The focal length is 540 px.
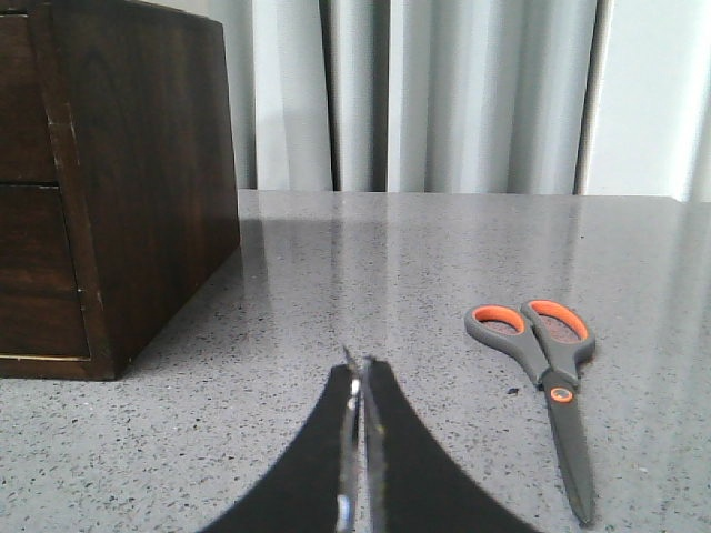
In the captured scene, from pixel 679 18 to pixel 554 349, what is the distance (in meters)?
0.523

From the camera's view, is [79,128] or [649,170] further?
[649,170]

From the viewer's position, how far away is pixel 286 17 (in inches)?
26.32

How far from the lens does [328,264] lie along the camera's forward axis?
1.601 feet

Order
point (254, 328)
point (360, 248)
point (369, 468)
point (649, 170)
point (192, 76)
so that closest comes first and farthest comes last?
point (369, 468), point (254, 328), point (192, 76), point (360, 248), point (649, 170)

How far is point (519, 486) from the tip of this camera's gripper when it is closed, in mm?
151

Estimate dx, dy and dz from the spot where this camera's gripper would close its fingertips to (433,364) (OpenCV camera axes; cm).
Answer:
(4.4, 3.4, 20.9)

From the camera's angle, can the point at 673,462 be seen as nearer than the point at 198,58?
Yes

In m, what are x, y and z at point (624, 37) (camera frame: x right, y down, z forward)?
(0.317, -0.261, 0.657)

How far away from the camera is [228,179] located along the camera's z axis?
1.622 ft

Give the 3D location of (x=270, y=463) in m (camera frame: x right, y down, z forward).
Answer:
(-0.040, 0.095, 0.248)

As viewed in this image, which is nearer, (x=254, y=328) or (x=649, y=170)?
(x=254, y=328)

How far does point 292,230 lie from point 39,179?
32.7cm

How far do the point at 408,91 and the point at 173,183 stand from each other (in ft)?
1.324

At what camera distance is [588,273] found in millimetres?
466

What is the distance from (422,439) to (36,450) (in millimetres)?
245

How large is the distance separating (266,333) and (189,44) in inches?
8.59

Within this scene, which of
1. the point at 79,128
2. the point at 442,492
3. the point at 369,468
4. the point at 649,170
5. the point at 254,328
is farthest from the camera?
the point at 649,170

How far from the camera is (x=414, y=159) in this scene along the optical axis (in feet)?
2.434

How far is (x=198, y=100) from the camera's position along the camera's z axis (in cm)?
41.7

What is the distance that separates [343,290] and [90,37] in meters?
0.243

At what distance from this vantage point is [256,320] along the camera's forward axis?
0.382 metres

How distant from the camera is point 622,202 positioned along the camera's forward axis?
67.9cm

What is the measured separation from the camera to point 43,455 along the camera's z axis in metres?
0.253

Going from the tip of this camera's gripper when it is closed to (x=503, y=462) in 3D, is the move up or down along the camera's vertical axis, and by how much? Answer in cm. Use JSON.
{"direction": "down", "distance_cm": 6.2}

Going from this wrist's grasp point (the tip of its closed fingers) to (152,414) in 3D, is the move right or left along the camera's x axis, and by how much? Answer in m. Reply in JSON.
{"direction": "left", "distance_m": 0.107}

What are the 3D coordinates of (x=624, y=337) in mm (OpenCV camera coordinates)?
(173, 54, 358)
